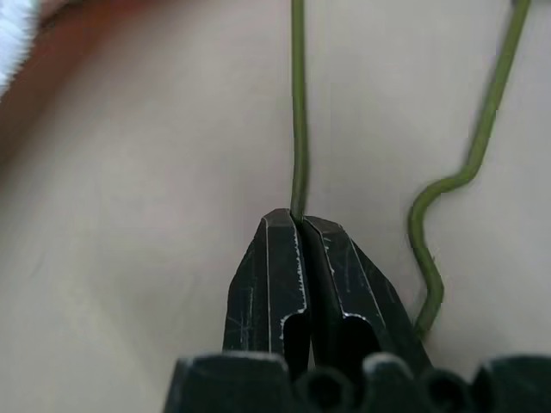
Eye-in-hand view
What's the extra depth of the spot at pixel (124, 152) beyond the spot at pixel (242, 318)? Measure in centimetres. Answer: About 5.2 centimeters.
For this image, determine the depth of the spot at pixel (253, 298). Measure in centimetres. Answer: About 6.3 centimeters.
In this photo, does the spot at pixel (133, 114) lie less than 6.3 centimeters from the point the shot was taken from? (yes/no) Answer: No.
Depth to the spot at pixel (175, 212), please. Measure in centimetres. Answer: About 10.8 centimeters.
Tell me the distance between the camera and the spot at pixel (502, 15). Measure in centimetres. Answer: About 11.2 centimeters.
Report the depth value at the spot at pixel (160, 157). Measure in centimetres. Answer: About 11.2 centimeters.
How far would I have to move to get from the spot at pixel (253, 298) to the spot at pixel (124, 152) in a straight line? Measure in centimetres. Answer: About 7.6 centimeters.
